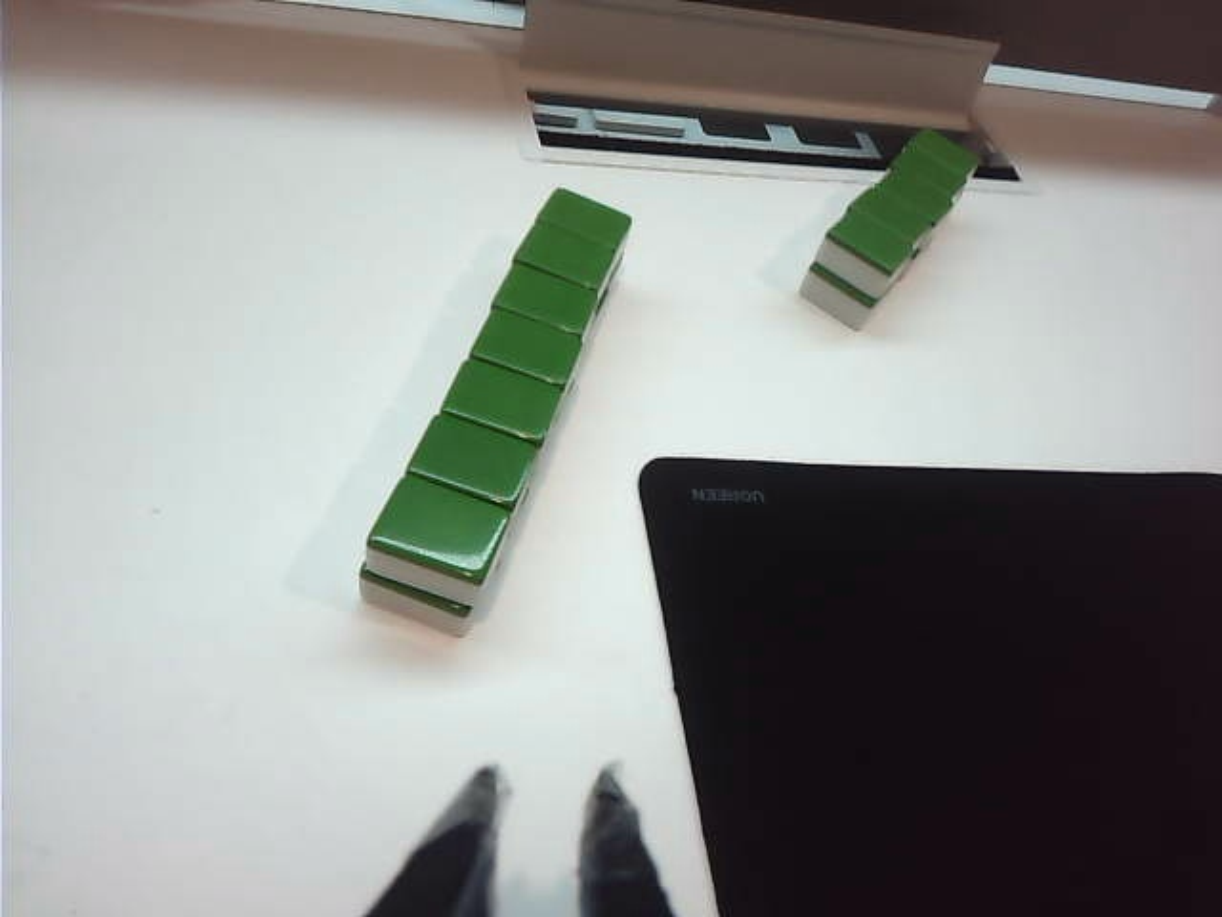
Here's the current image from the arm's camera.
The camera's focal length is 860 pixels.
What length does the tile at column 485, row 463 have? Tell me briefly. The longest side of the tile at column 485, row 463 is approximately 0.043 metres.
